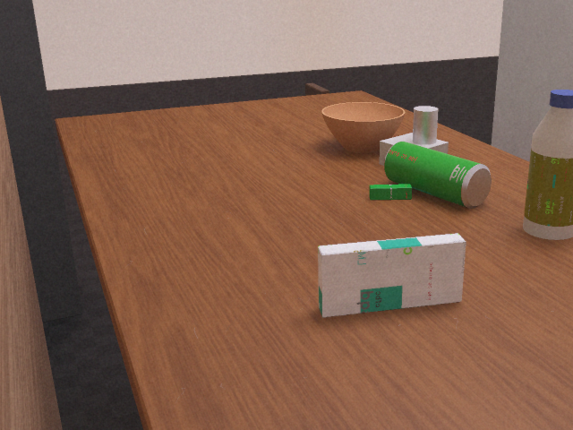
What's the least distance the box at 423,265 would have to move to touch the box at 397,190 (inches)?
About 9.2 in
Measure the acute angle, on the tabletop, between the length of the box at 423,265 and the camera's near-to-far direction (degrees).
About 82°
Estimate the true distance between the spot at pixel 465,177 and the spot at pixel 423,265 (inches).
About 9.0 in
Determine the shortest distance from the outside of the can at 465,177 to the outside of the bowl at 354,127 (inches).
About 3.4 in
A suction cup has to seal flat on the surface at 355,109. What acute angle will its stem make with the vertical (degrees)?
About 69°
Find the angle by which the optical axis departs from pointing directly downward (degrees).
About 68°
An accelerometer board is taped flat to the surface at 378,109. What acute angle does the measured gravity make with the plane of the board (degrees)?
About 20°
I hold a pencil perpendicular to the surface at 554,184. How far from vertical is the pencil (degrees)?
About 90°
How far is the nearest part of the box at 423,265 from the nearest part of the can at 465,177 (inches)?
About 7.6 in
